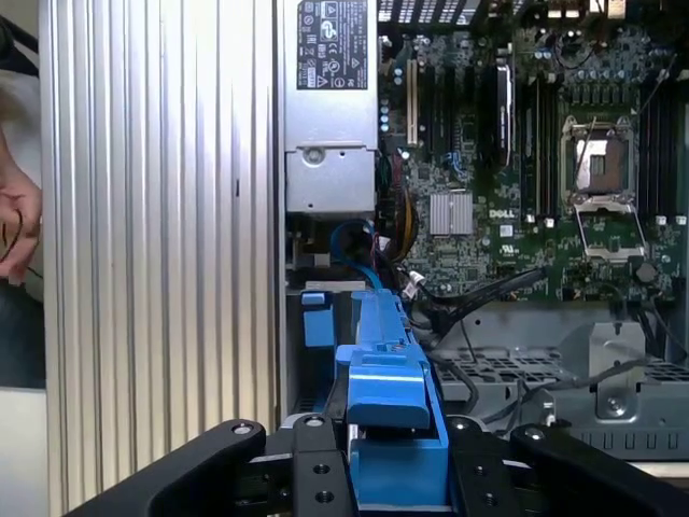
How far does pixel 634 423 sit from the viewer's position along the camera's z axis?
1.211 ft

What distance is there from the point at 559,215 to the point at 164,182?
0.421m

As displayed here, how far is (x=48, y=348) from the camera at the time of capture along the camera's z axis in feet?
1.550

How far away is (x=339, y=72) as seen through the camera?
0.974 feet

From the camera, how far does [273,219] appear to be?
0.468 metres

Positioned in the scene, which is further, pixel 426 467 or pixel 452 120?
pixel 452 120

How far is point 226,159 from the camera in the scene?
46.6cm

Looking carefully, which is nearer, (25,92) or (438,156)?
(438,156)

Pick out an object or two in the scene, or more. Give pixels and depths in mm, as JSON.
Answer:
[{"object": "disk", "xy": [387, 393], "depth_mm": 109}]

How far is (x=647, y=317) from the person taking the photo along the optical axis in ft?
1.480

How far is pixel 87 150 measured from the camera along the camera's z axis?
464 millimetres

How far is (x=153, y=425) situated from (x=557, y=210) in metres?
0.493

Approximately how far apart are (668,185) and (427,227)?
0.251 meters

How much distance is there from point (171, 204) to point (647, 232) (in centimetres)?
50.9

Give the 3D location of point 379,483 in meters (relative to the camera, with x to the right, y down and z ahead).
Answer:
(0.008, 0.054, 0.103)

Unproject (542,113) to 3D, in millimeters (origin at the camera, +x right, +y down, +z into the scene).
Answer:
(199, -152, 428)

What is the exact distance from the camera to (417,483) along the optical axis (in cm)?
10.2

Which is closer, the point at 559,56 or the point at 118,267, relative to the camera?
the point at 559,56
